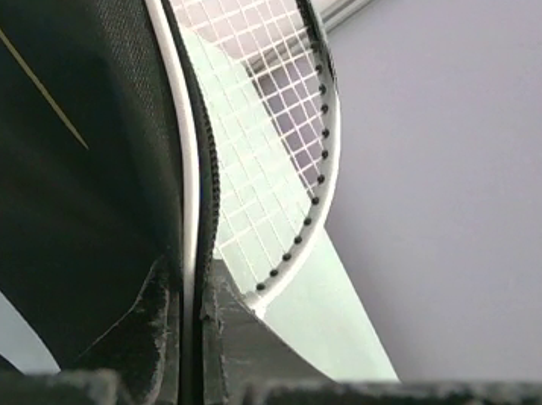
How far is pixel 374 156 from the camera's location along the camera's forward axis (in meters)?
0.94

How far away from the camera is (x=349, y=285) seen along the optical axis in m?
0.86

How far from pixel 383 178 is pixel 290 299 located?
1.141ft

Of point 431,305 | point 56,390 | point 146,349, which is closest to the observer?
point 56,390

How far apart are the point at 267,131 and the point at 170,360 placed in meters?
0.85

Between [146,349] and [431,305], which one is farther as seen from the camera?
[431,305]

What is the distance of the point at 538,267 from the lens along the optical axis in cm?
82.2

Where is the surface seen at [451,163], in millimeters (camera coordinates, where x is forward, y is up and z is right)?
(889, 59, 259)

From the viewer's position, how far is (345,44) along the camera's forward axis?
3.239 feet

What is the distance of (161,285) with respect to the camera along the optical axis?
12.0cm

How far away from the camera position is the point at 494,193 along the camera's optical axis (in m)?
0.86

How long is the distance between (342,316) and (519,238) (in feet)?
0.90

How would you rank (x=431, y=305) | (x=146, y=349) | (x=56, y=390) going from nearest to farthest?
(x=56, y=390)
(x=146, y=349)
(x=431, y=305)

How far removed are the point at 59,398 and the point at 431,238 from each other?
0.89m

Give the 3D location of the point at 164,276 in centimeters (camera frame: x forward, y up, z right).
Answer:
(12.6, -1.6, -2.3)

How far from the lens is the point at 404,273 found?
89.5cm

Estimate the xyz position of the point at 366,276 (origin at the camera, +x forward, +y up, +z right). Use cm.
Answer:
(91.7, -11.1, 14.2)

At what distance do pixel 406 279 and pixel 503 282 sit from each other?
0.424 ft

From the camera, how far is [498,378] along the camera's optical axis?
82.4 centimetres

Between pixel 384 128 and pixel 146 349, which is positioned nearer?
pixel 146 349

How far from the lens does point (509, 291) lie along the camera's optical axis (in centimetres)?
83.3

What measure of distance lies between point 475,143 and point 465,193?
0.242 ft
